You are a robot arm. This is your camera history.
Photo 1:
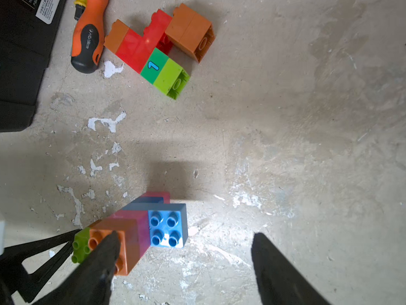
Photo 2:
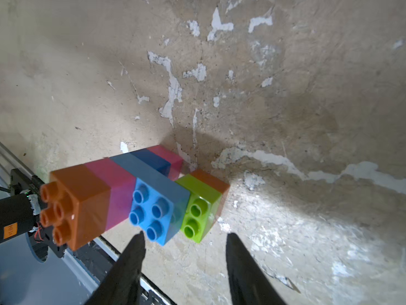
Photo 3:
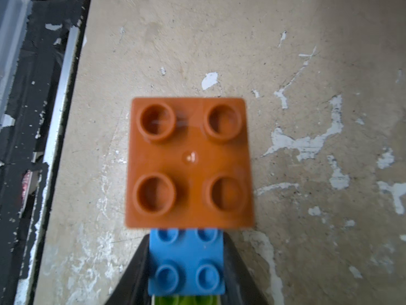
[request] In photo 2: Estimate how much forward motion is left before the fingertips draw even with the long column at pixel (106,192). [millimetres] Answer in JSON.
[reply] {"value_mm": 21}
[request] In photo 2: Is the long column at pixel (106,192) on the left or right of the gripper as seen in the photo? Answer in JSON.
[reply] {"value": "left"}
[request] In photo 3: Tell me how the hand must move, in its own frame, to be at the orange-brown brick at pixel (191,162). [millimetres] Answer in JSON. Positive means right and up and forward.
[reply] {"right_mm": 2, "up_mm": 52, "forward_mm": -8}
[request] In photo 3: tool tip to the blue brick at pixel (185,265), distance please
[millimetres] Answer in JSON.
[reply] {"value_mm": 20}
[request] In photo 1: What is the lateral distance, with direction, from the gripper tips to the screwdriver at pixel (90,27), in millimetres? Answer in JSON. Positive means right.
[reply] {"right_mm": -113}
